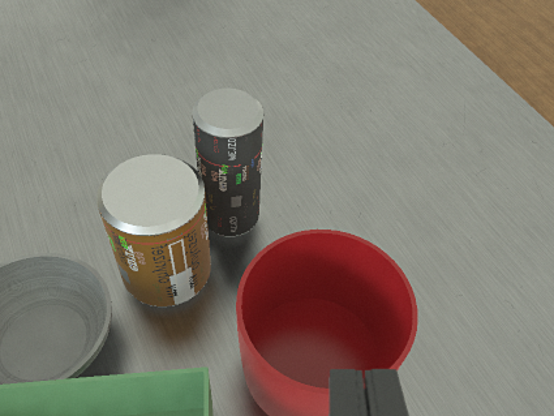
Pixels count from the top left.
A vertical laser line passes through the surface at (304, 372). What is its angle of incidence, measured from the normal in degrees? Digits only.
0
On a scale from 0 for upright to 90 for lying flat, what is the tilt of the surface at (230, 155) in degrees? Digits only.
0
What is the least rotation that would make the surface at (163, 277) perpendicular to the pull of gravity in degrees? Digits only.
90
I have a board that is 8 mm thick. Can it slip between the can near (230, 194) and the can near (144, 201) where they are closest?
yes
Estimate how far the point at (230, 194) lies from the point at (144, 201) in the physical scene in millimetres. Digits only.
86
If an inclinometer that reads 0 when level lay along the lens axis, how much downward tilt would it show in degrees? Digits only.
52
